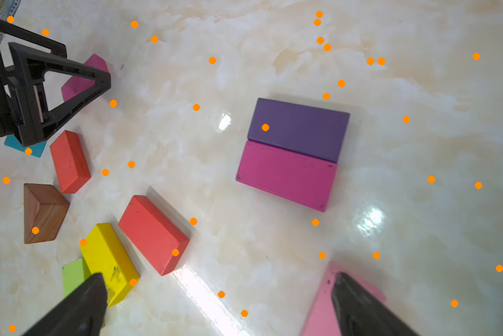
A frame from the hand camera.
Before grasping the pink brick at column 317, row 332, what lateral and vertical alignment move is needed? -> Right 0.055 m / down 0.051 m.
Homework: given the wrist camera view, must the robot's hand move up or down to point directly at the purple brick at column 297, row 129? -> Up.
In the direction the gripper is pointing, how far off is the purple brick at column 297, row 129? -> Roughly 0.081 m.
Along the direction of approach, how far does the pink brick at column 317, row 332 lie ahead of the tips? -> Roughly 0.013 m.
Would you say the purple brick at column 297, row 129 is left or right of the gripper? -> Right.
